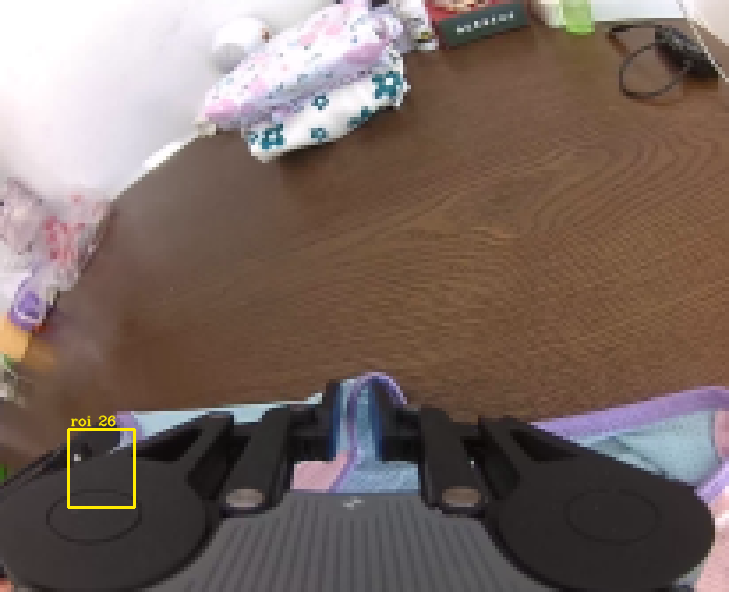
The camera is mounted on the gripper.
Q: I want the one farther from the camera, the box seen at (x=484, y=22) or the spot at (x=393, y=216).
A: the box seen at (x=484, y=22)
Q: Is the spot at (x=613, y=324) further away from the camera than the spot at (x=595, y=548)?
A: yes
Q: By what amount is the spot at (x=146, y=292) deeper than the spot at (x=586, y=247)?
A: approximately 0.172 m
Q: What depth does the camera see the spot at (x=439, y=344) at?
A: approximately 0.180 m
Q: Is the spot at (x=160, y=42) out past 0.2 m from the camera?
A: yes
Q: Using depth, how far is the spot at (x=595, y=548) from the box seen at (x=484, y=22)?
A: approximately 0.422 m
